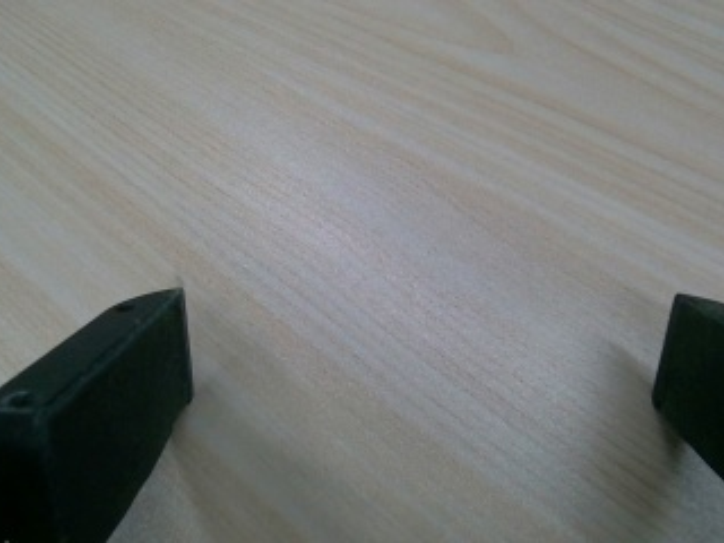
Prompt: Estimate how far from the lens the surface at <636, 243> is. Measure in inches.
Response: 4 in

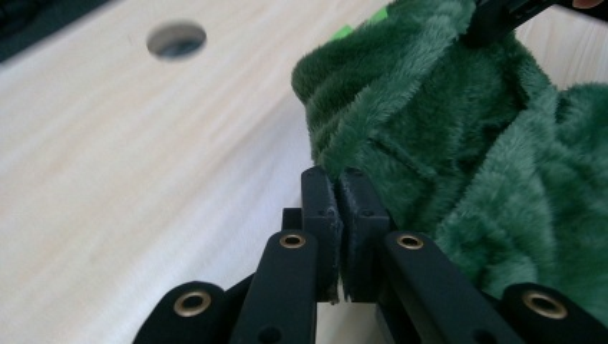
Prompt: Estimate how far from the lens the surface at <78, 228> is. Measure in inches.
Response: 7 in

